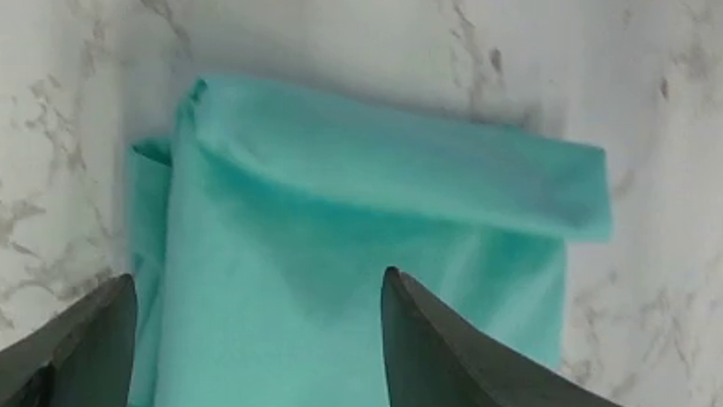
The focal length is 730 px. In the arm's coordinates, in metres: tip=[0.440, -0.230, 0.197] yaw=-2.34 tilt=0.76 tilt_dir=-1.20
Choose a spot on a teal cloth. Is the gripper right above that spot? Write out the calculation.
Teal cloth: at (283, 197)
Going straight down, the gripper lands at: (102, 163)
Gap right in the picture ≈ 0.066 m
Gap up in the picture ≈ -0.011 m
Picture right, in the arm's axes = (cos(yaw), sin(yaw)) = (cos(-2.34), sin(-2.34)) = (-0.696, -0.718)
Picture up, in the arm's axes = (-sin(yaw), cos(yaw)) = (0.718, -0.696)
Move = gap right × picture right + gap up × picture up = 0.066 × (-0.696, -0.718) + (-0.011) × (0.718, -0.696) = (-0.054, -0.040) m
Goal = tip + move = (0.440, -0.230) + (-0.054, -0.040) = (0.386, -0.270) m
Length of the move = √((-0.054)² + (-0.040)²) = 0.067 m
Lined up (within 0.02 m)? 0.067 ≥ 0.02, so no
